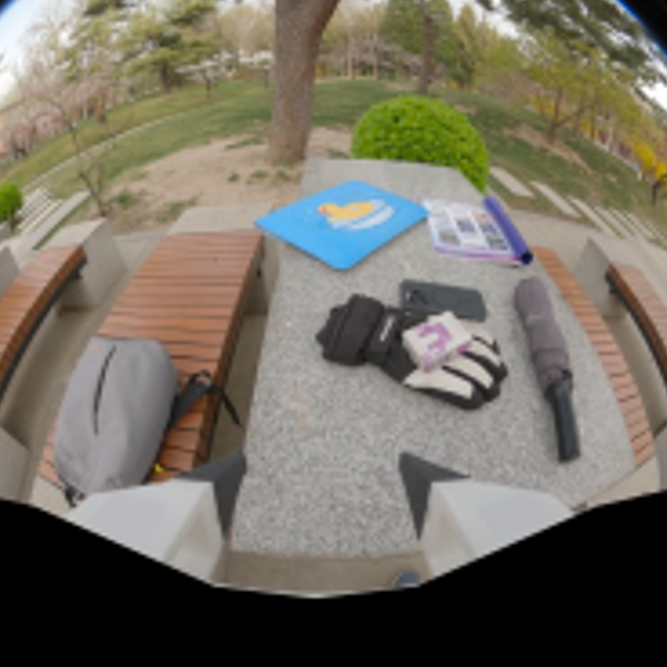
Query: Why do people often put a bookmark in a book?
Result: They use it to find the page where they stopped reading.
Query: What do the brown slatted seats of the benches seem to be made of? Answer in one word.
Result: Wood
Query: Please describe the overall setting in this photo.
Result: This is an outdoor spot that looks like a park, with trees, grass and patches of bare ground in the background. In front is a table with benches beside it and some personal belongings set out. The view is strongly curved, as if taken through a wide-angle lens.
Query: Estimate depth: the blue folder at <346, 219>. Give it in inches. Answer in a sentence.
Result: From the lens, the blue folder at <346, 219> is about 24.9 inches away.
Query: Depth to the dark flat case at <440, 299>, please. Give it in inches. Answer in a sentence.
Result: The camera is separated from the dark flat case at <440, 299> by 19.6 inches.
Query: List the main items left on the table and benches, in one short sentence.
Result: There is a grey backpack, a blue item with a yellow duck picture, a printed booklet or magazine, a dark phone-like object, a black and white glove, a small white and purple packet, and a folded umbrella.
